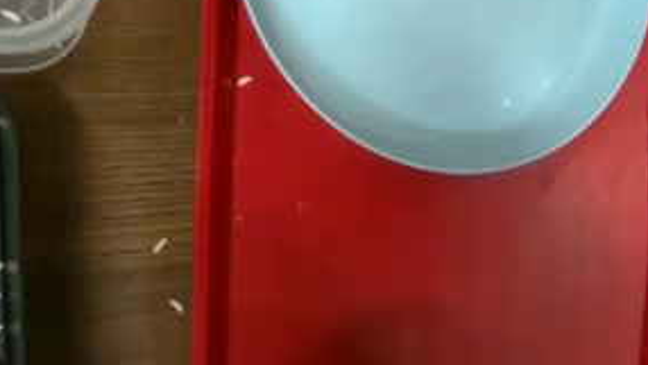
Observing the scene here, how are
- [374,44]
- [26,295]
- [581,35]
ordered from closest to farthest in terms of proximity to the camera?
[26,295] → [374,44] → [581,35]

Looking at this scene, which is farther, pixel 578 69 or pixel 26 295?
pixel 578 69

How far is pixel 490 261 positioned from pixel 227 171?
0.117m

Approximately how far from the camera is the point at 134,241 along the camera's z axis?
266mm

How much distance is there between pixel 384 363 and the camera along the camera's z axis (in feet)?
0.978

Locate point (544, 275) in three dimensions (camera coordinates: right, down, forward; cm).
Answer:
(9.6, 4.0, 31.8)

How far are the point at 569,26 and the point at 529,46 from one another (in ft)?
0.070

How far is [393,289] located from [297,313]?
0.130ft

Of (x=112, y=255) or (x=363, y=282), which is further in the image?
(x=363, y=282)

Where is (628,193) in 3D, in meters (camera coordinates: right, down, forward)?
(0.138, 0.005, 0.329)

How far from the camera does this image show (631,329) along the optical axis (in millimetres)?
335

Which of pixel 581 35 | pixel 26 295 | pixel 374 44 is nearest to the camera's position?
pixel 26 295

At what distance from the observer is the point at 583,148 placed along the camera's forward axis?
1.050 feet

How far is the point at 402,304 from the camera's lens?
0.299 metres

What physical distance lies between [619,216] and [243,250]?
171mm

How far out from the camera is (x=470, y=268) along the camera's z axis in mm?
307

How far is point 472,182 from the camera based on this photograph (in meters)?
0.304

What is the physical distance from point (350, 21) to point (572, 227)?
135 millimetres

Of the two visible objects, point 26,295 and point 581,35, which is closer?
point 26,295

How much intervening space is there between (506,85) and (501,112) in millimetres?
12

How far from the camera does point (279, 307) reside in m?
0.283

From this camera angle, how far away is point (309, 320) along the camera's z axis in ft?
0.940

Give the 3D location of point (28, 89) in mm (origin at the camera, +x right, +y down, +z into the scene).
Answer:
(-100, -32, 251)
